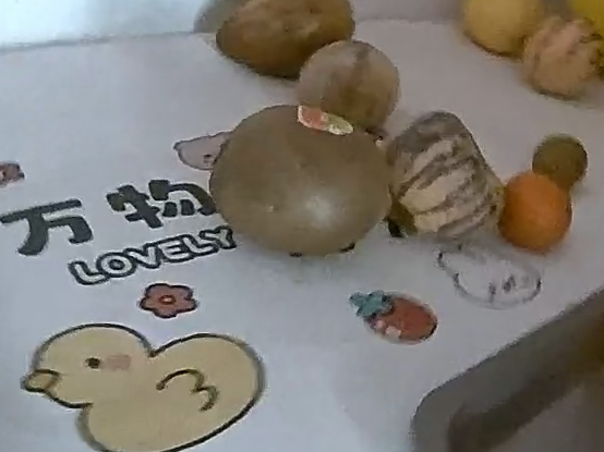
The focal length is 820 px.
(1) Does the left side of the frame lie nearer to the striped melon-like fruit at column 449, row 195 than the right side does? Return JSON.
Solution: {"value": "no"}
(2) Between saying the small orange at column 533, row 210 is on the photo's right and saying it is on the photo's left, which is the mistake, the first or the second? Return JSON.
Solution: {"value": "the second"}
